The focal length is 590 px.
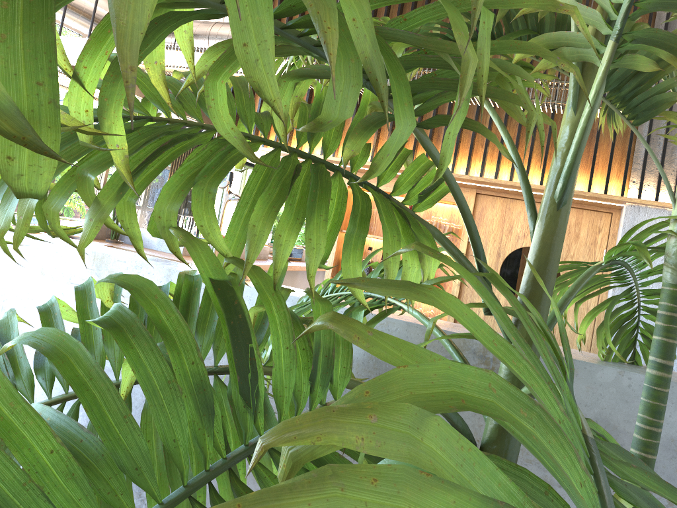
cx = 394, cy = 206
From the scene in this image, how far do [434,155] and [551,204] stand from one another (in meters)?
0.37

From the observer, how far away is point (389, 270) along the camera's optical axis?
37.5 inches

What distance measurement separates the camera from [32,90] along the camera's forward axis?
35 centimetres

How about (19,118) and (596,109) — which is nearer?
(19,118)

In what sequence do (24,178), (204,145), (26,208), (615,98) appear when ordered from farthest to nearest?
(615,98), (204,145), (26,208), (24,178)

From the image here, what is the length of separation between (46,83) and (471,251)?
13.9ft

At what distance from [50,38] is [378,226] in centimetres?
451

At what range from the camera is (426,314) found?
455 centimetres

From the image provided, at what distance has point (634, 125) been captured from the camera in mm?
1621

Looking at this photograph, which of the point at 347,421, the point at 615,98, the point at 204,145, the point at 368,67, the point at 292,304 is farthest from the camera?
the point at 292,304

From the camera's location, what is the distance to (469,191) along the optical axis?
4.51m

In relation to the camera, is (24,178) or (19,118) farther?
(24,178)

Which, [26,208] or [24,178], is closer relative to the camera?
[24,178]

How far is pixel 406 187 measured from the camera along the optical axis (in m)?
1.25

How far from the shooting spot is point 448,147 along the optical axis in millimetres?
696

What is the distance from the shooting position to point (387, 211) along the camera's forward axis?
1063 millimetres

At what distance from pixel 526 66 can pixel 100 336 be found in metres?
1.21

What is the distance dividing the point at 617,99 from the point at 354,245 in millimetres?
989

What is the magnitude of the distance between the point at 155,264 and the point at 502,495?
9.34 feet

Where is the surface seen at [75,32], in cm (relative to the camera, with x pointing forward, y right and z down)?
(869, -473, -258)

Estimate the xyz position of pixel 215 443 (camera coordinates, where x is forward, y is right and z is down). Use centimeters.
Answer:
(75, -23, 30)

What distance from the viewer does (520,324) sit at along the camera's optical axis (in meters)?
1.28

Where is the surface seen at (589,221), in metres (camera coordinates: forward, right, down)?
(4.25, 1.41, 0.10)
